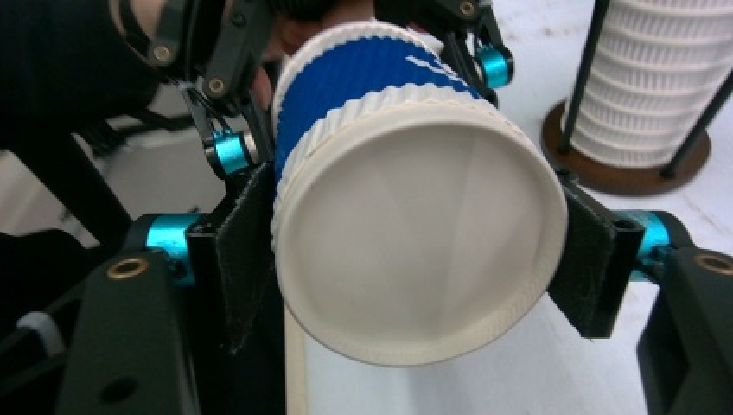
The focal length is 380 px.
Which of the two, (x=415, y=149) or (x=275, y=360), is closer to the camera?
(x=415, y=149)

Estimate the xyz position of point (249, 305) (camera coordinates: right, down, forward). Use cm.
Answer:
(-2.8, 2.4, 9.0)

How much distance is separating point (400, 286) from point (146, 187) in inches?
53.84

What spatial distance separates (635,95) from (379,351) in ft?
0.729

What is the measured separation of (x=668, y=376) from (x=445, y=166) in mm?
53

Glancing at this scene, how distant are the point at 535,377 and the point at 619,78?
0.569ft

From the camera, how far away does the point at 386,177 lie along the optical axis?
0.070 m

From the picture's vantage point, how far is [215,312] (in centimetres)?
7.9

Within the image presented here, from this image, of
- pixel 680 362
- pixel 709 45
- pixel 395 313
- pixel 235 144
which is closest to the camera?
pixel 680 362

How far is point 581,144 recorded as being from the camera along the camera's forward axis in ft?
0.853

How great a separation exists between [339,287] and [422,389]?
0.146m

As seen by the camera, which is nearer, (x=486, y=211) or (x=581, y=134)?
(x=486, y=211)

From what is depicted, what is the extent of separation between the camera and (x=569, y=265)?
8.8 cm

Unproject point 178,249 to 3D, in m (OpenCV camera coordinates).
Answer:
(-0.041, 0.009, 0.081)

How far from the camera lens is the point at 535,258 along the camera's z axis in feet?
0.275

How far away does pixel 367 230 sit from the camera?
7.6 centimetres

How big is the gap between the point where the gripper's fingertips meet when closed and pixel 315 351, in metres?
0.139

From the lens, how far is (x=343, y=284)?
80 millimetres

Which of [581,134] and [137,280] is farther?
[581,134]

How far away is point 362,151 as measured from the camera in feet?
0.218

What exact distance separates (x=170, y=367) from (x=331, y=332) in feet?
0.122

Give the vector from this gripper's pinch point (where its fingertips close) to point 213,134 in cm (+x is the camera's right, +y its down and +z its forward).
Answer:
(-6.7, -3.4, 3.1)

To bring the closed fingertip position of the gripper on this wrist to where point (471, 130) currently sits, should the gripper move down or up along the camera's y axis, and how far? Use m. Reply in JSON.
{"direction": "up", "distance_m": 0.020}

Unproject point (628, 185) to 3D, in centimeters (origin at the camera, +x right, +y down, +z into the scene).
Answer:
(17.2, -1.4, 24.6)

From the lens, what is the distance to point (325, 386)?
0.679 ft

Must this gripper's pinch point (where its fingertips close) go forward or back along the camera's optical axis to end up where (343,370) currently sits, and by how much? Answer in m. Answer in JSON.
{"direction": "forward", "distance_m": 0.098}

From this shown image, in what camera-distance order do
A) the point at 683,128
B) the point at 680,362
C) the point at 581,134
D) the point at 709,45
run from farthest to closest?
the point at 581,134, the point at 683,128, the point at 709,45, the point at 680,362
